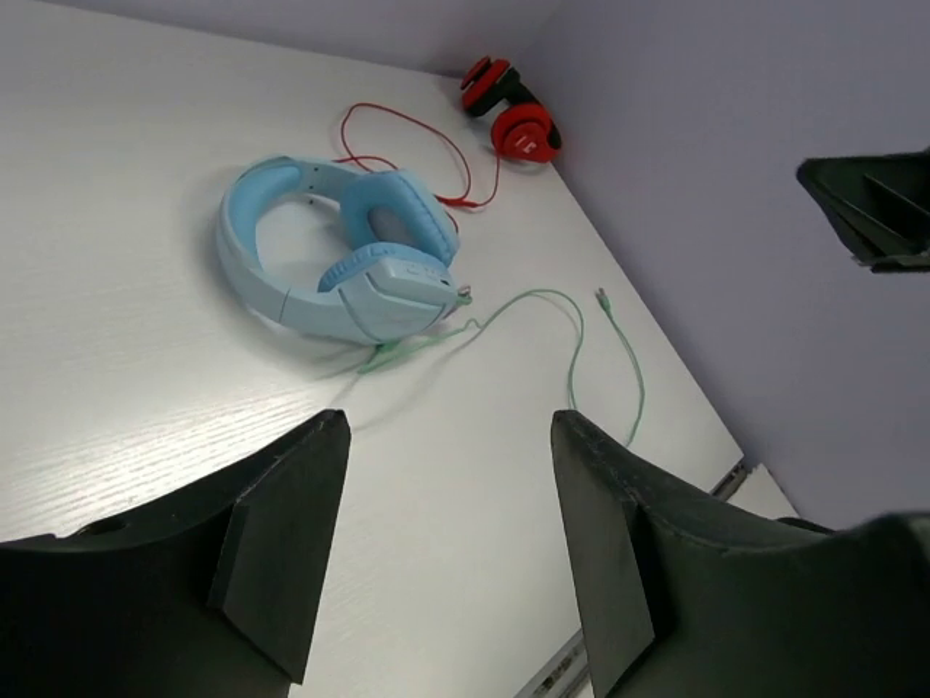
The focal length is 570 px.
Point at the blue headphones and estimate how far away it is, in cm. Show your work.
Pixel: (393, 290)
Opposite edges: (217, 234), (446, 266)
Apparent size = sqrt((446 - 217)^2 + (266 - 234)^2) = 231 px
Real size: about 18.5 cm
Distance from the camera = focal length * real size / apparent size = 570 * 18.5 / 231 = 45.6 cm
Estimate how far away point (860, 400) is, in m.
0.71
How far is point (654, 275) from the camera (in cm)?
85.7
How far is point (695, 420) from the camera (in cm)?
77.4
